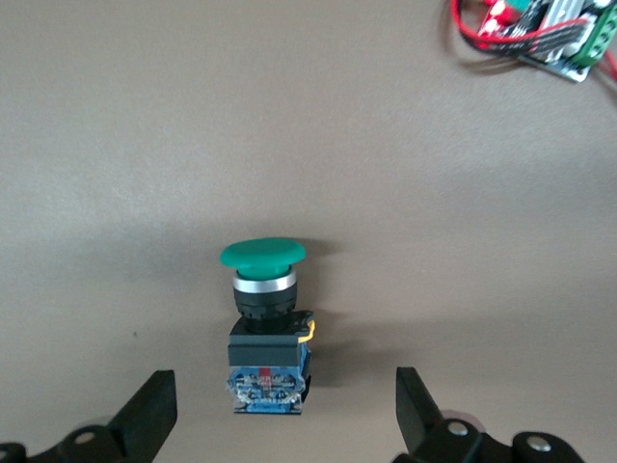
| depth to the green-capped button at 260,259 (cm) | 16.1 |
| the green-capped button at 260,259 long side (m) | 0.036 |
